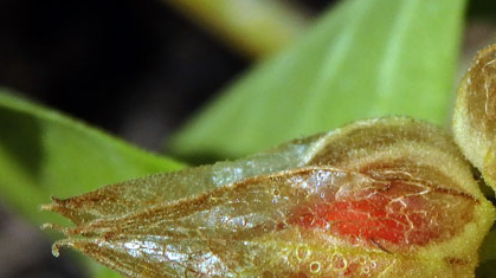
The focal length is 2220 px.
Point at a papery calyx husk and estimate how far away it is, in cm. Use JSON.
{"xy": [300, 246], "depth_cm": 9.4}
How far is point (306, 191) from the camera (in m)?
0.095
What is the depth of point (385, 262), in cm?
9.4
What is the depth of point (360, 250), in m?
0.095
